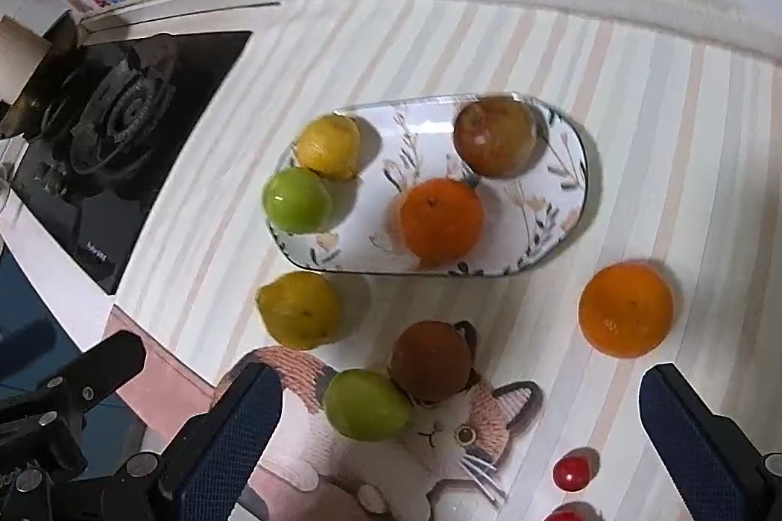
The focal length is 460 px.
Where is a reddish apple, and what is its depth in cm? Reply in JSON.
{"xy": [496, 136], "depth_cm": 32.2}
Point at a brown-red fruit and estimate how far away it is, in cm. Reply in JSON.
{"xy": [431, 361], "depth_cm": 29.2}
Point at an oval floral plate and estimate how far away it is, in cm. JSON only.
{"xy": [567, 188], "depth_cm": 34.1}
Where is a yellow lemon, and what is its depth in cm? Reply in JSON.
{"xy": [330, 147], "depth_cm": 36.6}
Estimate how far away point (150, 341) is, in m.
0.415
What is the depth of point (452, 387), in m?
0.299
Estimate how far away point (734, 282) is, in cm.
30.0
